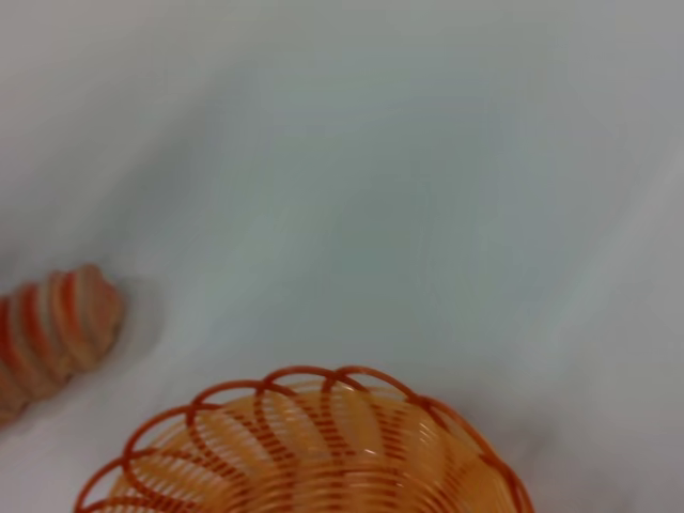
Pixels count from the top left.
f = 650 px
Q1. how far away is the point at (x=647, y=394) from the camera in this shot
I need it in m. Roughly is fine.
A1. 0.25

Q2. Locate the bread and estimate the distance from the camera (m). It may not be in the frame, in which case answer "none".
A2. (x=47, y=326), 0.33 m

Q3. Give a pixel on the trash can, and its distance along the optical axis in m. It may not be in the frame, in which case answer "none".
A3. none

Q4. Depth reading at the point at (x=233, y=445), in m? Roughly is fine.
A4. 0.28

